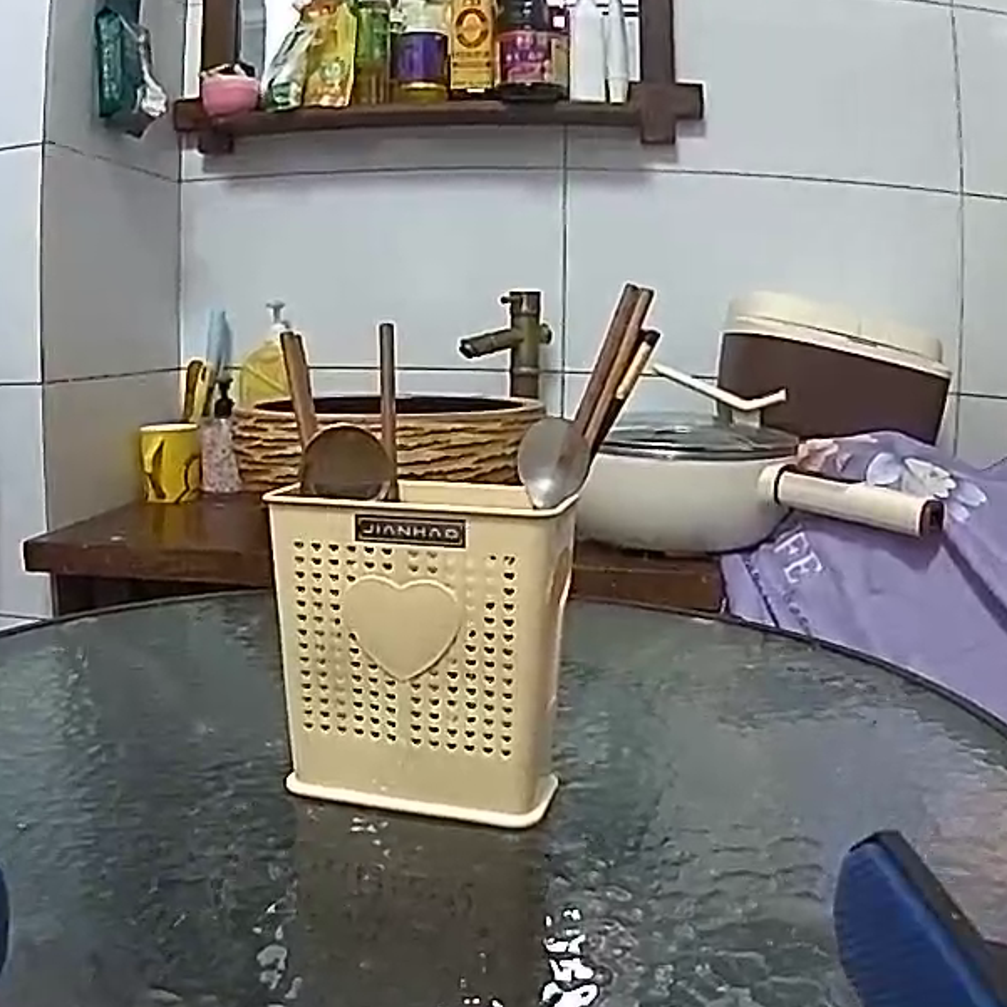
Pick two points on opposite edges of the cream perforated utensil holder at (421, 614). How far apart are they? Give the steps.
True span ≈ 13.7 cm
Opposite edges: (282, 639), (557, 660)
Span in the image = sqrt((557 - 282)^2 + (660 - 639)^2) = 276 px
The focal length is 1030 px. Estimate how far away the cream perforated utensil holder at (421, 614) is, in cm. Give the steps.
Distance from the camera = focal length * true span / span in the image = 1030 * 13.7 / 276 = 51.1 cm
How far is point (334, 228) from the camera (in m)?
1.525
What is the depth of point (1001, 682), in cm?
81.6
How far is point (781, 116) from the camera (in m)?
1.359
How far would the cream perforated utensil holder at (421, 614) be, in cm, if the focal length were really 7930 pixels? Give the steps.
Distance from the camera = focal length * true span / span in the image = 7930 * 13.7 / 276 = 393.6 cm
